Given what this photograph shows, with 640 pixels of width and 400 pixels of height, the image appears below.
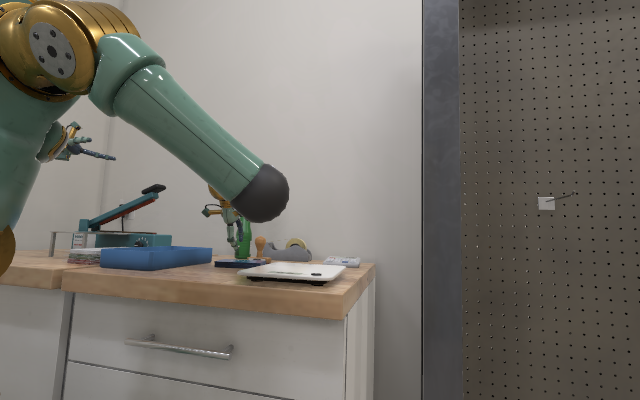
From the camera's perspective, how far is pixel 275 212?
44.0 centimetres

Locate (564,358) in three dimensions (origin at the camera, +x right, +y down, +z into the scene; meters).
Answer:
(0.516, 0.334, 0.671)

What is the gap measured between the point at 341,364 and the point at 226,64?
118.2 centimetres

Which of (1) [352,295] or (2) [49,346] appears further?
(2) [49,346]

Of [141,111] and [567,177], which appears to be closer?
[141,111]

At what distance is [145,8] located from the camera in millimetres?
1410

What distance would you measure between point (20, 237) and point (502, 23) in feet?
5.189

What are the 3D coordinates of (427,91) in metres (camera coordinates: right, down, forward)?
(0.220, -0.222, 0.651)

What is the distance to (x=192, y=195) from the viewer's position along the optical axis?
1.238 m

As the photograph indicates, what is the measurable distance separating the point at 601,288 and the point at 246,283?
729mm

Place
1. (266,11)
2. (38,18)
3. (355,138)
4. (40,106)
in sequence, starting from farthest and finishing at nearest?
1. (266,11)
2. (355,138)
3. (40,106)
4. (38,18)

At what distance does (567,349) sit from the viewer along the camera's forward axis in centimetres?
67.1

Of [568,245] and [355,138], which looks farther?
[355,138]

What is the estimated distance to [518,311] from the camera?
70.2 centimetres

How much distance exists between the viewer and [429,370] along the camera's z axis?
0.591m

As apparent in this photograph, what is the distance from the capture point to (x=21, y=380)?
2.122ft

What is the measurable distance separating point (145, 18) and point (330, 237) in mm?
1270

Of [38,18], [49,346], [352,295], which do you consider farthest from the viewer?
[49,346]

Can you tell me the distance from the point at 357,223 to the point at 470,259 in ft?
1.311

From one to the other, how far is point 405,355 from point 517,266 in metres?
0.461

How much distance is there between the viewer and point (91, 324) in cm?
61.9

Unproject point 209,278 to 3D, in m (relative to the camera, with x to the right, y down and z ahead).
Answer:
(-0.200, 0.142, 0.576)

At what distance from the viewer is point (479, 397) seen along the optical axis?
2.302 feet
